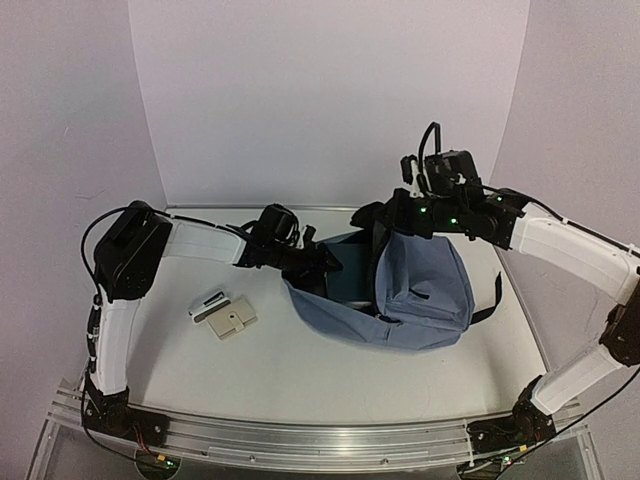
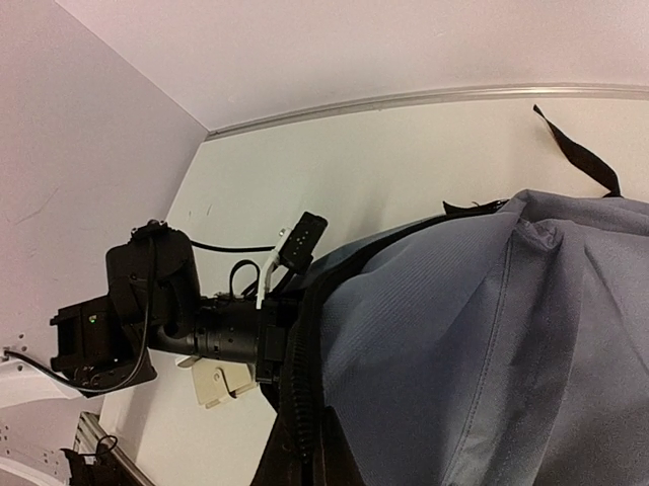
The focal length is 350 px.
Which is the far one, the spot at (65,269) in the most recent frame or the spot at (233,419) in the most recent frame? spot at (65,269) in the most recent frame
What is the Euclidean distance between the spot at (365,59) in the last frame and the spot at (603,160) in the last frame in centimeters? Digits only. 37.5
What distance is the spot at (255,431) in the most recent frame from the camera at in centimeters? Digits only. 40.8
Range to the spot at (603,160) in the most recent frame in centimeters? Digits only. 31.4
